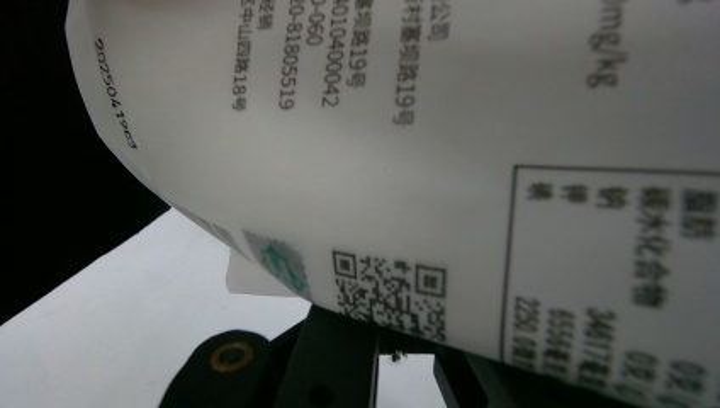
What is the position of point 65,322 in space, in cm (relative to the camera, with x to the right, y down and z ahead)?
(-22.5, 9.1, 28.1)

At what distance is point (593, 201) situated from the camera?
4.8 cm

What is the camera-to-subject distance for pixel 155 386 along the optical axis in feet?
0.678

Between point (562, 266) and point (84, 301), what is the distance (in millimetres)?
356

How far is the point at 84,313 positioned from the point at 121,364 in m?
0.085

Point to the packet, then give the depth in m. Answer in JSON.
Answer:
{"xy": [476, 153], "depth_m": 0.053}

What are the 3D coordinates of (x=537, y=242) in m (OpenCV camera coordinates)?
(0.025, 0.005, 0.051)

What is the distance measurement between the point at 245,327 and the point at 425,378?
0.372ft

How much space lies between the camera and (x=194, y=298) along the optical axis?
10.09 inches

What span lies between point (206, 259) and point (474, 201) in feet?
0.902

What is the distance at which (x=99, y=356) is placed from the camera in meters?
0.239

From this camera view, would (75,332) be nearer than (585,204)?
No

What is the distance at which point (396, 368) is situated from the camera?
0.172 meters

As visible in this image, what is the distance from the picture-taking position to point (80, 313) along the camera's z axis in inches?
11.17

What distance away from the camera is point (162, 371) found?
21.4 centimetres

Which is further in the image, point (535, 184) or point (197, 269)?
point (197, 269)

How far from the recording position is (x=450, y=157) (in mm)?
54

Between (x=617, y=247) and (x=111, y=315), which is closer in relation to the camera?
(x=617, y=247)
